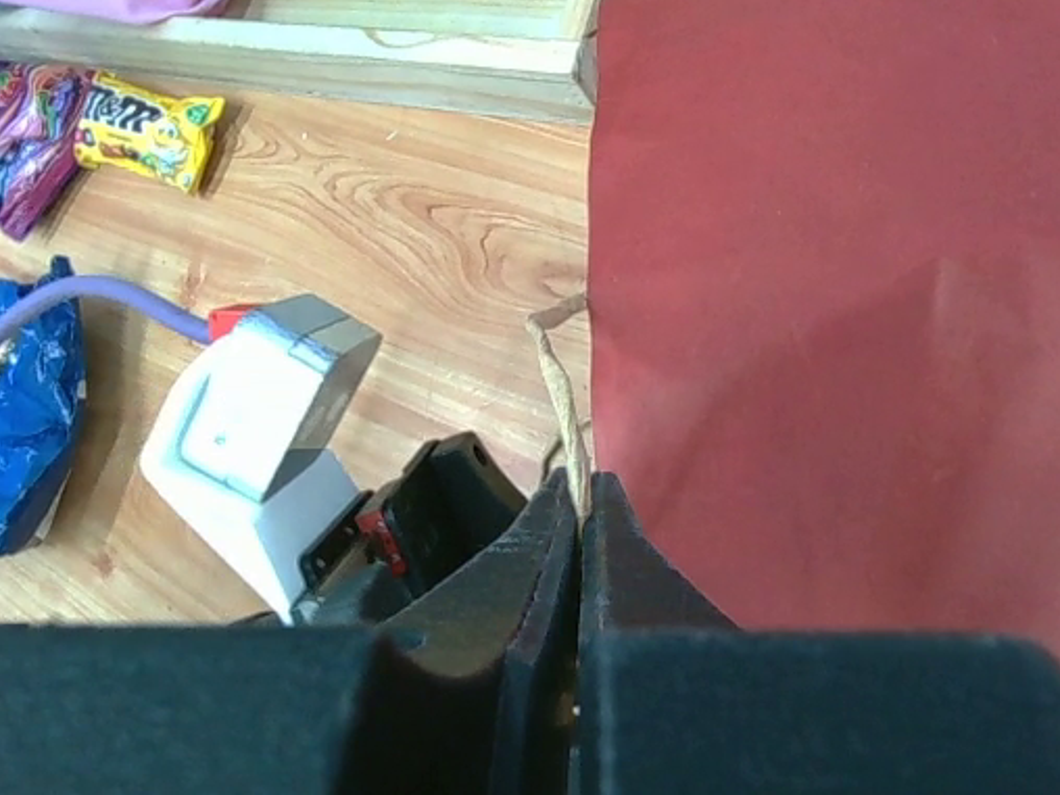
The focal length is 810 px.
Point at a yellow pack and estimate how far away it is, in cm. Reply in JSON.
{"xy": [151, 134], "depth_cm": 50.0}
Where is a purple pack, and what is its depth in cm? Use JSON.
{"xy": [21, 109], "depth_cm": 55.8}
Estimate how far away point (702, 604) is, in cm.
8.4
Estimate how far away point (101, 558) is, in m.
0.48
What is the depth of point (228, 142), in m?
0.51
